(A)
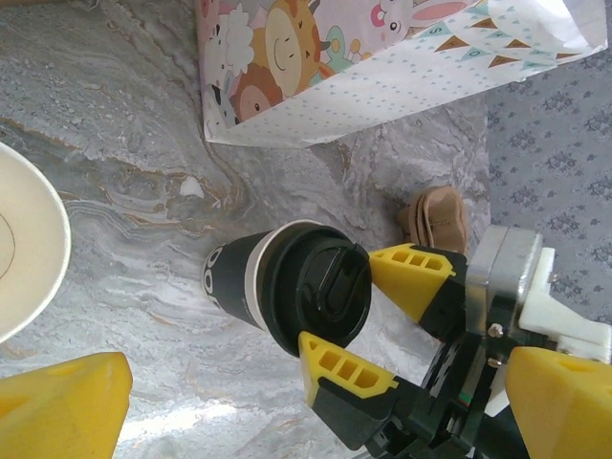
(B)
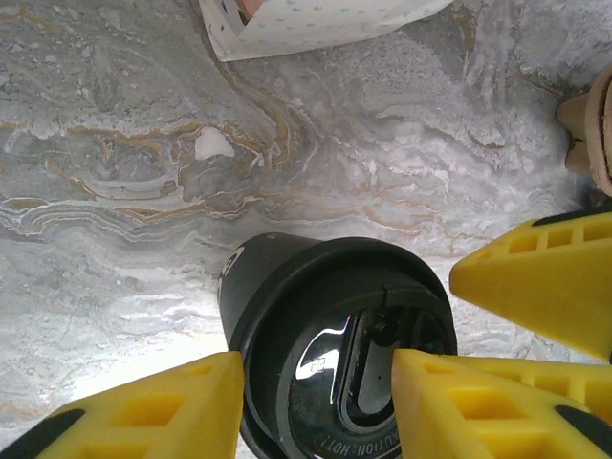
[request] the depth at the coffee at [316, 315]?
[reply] About 10.9 cm
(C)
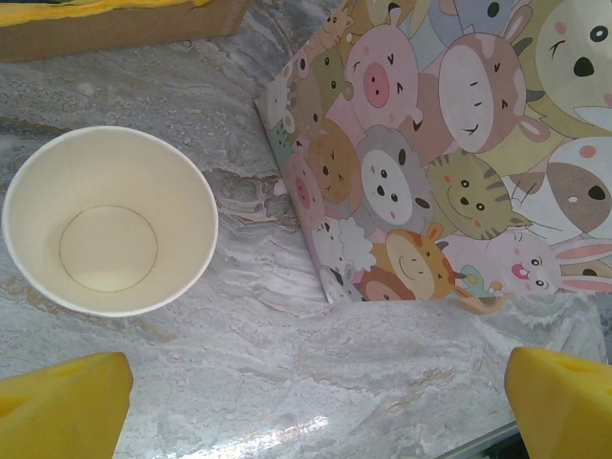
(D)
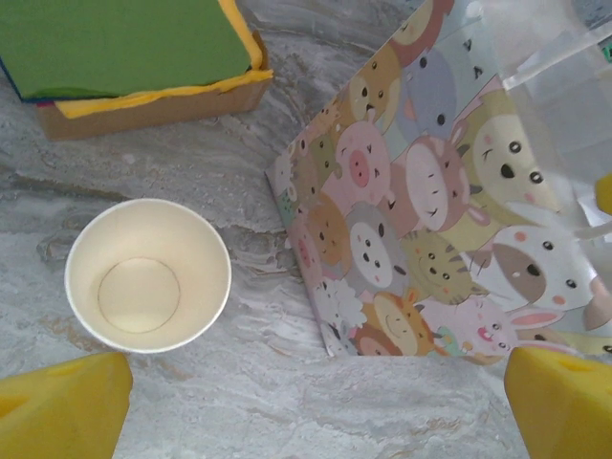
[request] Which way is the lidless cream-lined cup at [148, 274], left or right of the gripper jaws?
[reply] Left
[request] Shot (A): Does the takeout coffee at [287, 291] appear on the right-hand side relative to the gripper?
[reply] No
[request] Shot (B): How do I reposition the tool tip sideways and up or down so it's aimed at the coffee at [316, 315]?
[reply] 0.0 cm to the right, then 0.2 cm up
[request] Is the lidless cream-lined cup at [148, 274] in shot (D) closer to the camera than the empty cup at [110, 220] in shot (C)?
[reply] No
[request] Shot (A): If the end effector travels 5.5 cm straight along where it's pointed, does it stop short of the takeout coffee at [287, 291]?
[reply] Yes
